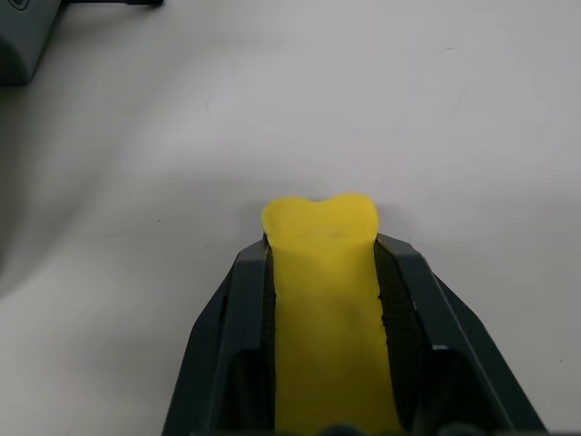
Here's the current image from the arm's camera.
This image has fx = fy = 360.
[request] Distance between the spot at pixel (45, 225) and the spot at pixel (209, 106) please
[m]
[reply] 0.067 meters
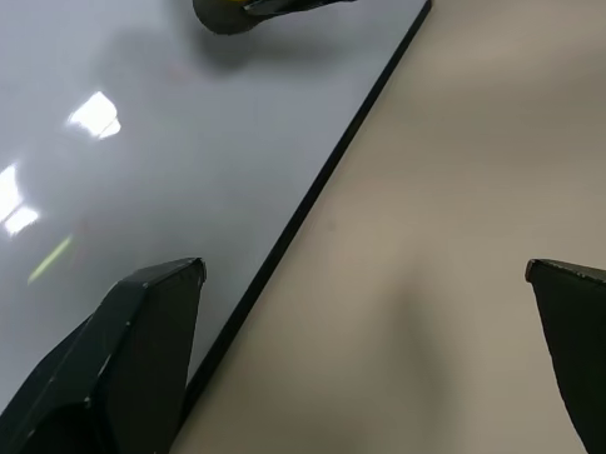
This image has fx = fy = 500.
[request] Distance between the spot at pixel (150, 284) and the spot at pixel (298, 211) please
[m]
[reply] 0.114 meters
